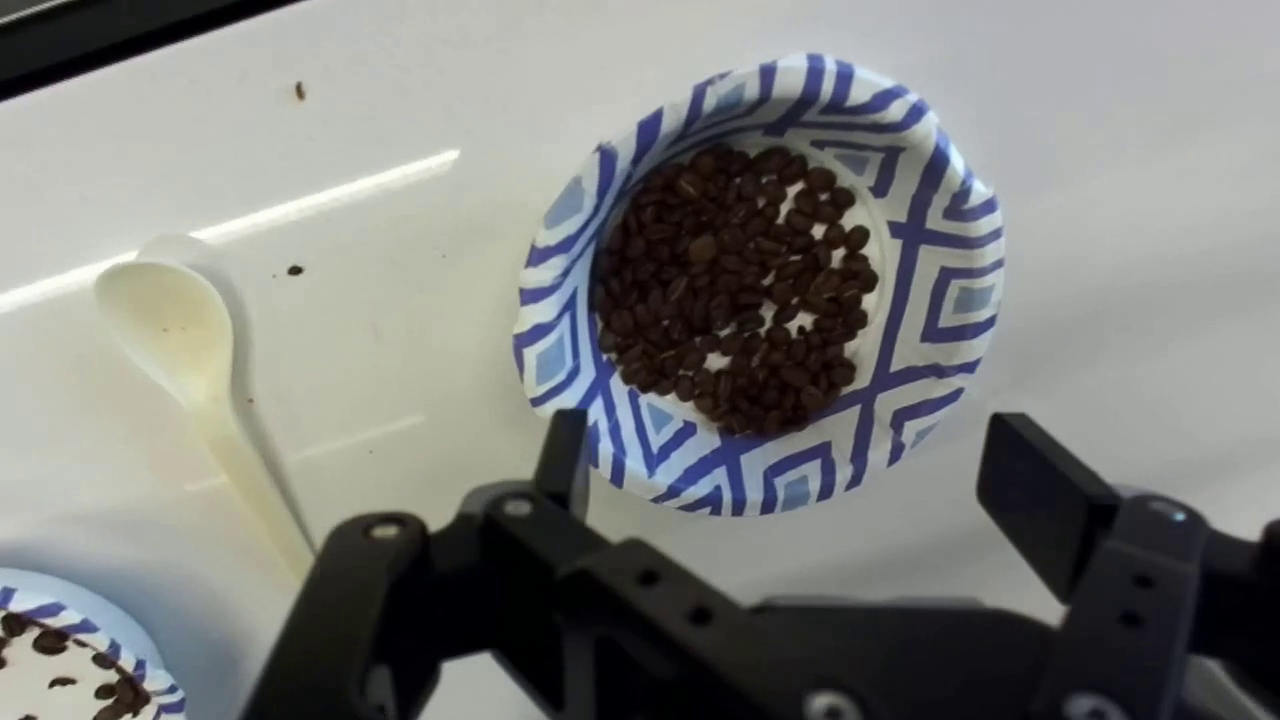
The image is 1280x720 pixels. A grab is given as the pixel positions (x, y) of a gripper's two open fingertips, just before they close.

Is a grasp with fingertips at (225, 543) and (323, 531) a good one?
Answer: No

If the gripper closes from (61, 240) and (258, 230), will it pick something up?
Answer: No

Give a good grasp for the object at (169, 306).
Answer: [[180, 437], [288, 426]]

